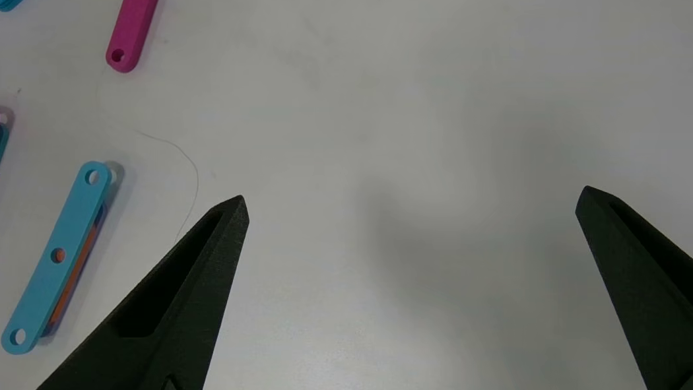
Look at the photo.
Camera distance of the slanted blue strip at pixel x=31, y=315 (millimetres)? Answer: 245 millimetres, roughly.
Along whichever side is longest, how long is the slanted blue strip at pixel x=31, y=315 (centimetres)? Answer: It's 11.8 centimetres long.
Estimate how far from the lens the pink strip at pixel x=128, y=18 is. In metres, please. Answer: Approximately 0.272 metres.
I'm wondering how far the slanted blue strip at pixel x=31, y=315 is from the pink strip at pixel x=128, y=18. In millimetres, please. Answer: Best guess: 190 millimetres.
